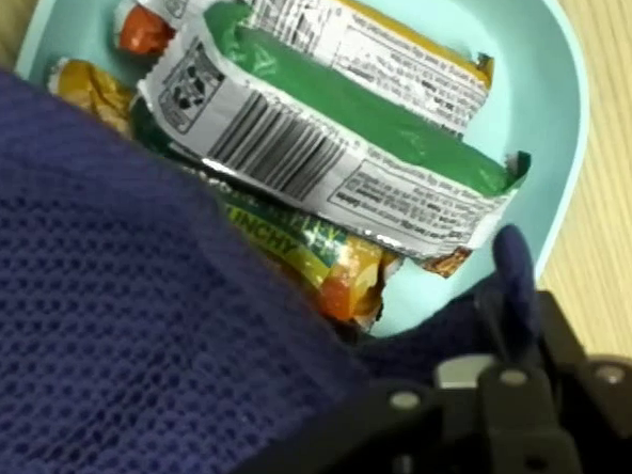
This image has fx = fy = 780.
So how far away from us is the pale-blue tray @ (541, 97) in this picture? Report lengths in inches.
About 11 in from the camera.

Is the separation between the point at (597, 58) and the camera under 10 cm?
No.

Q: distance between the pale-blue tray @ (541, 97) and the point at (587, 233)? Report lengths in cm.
Roughly 7 cm in a straight line.

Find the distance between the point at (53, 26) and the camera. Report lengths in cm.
22 cm, roughly.

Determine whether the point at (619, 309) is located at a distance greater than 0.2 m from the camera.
Yes.

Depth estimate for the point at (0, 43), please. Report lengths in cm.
Depth: 24 cm.

